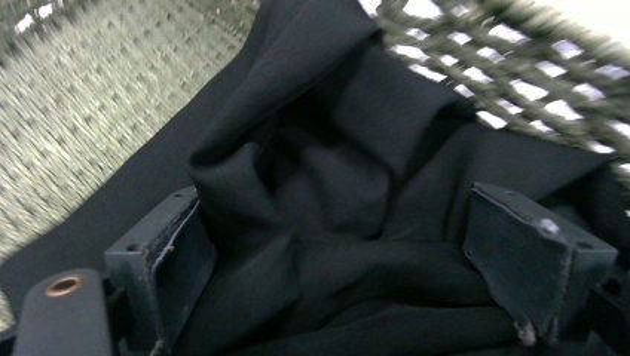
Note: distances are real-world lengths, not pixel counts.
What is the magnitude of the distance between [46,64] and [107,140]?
7.9 cm

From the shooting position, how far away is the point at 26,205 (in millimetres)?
185

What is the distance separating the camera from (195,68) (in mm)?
217

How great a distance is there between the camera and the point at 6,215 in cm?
18.3

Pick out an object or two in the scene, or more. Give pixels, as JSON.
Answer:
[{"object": "cloth", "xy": [327, 186]}]

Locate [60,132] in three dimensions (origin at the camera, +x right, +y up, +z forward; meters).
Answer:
(-0.161, 0.029, 0.202)

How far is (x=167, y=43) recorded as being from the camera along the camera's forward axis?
0.225 metres

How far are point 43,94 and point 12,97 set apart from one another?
1.9 cm

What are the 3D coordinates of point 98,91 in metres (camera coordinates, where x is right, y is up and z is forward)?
(-0.144, 0.058, 0.212)

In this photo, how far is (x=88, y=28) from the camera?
22.9 centimetres

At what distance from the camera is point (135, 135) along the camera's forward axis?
20.1 centimetres

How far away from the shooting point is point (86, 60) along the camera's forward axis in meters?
0.221

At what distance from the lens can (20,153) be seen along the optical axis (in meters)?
0.197

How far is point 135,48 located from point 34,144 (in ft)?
0.293

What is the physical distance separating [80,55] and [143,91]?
57 millimetres
